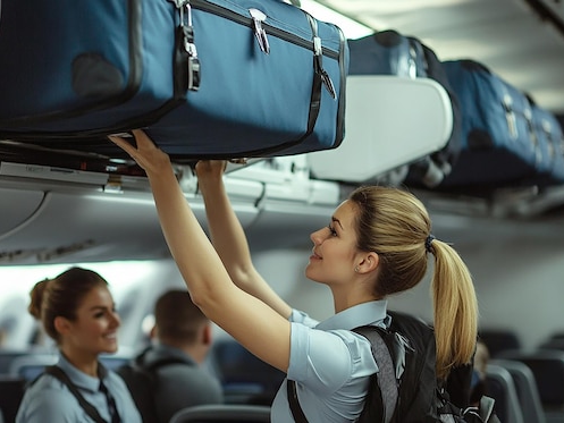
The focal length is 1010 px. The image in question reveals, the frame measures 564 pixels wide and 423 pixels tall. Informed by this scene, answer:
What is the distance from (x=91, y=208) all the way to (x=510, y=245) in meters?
7.93

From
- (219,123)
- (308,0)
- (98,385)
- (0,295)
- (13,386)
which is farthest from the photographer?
(0,295)

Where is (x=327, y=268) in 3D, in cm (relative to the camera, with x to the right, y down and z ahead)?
(12, 15, 268)

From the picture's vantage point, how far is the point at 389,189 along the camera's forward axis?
8.96ft

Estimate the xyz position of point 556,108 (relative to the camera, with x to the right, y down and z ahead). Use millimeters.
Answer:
(2272, -854, 8398)

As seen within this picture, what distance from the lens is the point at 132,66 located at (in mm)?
1790

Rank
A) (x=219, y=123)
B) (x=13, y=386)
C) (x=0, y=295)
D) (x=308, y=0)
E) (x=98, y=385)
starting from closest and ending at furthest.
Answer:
(x=219, y=123) → (x=98, y=385) → (x=308, y=0) → (x=13, y=386) → (x=0, y=295)

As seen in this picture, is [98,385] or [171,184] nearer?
[171,184]

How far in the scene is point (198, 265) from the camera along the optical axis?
2.39 m

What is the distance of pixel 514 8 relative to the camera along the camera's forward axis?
5.24m

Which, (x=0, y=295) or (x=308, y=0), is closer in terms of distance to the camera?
(x=308, y=0)

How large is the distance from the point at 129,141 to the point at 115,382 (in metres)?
1.66

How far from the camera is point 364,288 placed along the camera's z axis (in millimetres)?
2696

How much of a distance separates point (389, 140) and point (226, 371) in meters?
5.91

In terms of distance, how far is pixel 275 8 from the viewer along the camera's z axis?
2.35m

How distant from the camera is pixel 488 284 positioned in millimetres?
10497

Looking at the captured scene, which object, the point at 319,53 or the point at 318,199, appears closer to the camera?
the point at 319,53

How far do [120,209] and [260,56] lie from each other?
46.3 inches

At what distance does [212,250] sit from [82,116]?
605 millimetres

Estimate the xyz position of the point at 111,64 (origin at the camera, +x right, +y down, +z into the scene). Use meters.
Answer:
(-0.30, -0.26, 1.78)

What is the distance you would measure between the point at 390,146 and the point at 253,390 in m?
3.77

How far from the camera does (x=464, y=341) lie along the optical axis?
8.79 feet

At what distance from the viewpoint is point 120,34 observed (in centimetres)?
180
